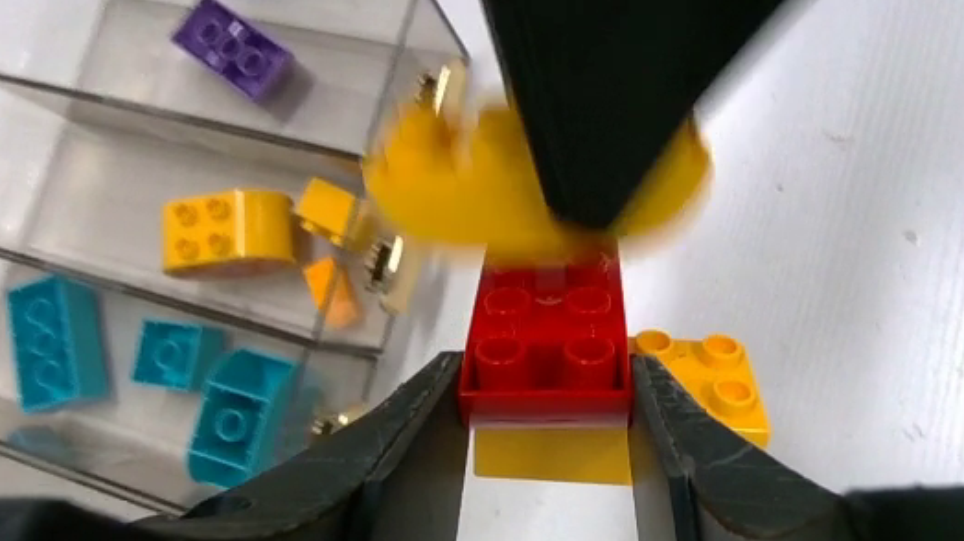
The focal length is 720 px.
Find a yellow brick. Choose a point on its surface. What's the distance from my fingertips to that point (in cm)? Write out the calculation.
Where the fingertips would meet: at (545, 368), depth: about 14.9 cm
Yellow brick: at (234, 232), depth: about 32.1 cm
Ahead = object depth - fingertip depth = 32.1 - 14.9 = 17.2 cm
Right of the fingertips: about -14.6 cm
Down from the fingertips: about -4.2 cm
Total distance = sqrt(ahead^2 + right^2 + down^2) = sqrt(17.2^2 + (-14.6)^2 + (-4.2)^2) = 22.9 cm
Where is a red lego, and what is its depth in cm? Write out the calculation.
Pixel: (545, 361)
Edge pixels: (468, 342), (626, 338)
Size in the image = sqrt((626 - 468)^2 + (342 - 338)^2) = 158 px
True size: about 3.0 cm
Depth = focal length * true size / size in the image = 720 * 3.0 / 158 = 13.7 cm
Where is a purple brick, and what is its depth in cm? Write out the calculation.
Pixel: (214, 35)
Edge pixels: (216, 73), (251, 26)
Size in the image = sqrt((251 - 216)^2 + (73 - 26)^2) = 59 px
True size: about 3.0 cm
Depth = focal length * true size / size in the image = 720 * 3.0 / 59 = 36.6 cm
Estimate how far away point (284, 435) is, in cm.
31.1
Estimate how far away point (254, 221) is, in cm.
32.3
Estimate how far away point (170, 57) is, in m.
0.392
